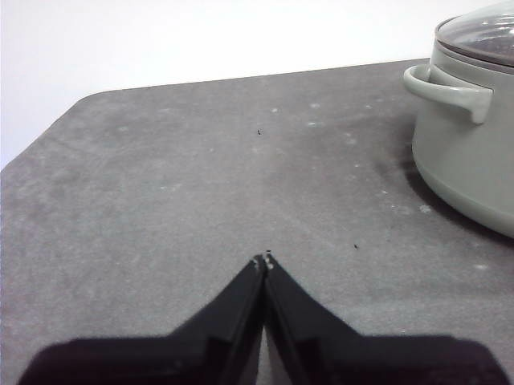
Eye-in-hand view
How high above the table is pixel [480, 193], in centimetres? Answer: 4
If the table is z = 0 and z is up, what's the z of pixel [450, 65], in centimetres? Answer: 13
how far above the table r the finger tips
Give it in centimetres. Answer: 12
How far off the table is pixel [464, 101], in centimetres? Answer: 11
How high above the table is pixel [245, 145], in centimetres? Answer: 0
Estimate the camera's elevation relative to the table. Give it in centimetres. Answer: 21
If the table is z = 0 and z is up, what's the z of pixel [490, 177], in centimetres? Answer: 6
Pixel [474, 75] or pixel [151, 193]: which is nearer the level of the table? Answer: pixel [151, 193]
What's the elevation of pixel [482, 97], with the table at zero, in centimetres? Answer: 12
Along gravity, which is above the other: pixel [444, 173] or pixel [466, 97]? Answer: pixel [466, 97]
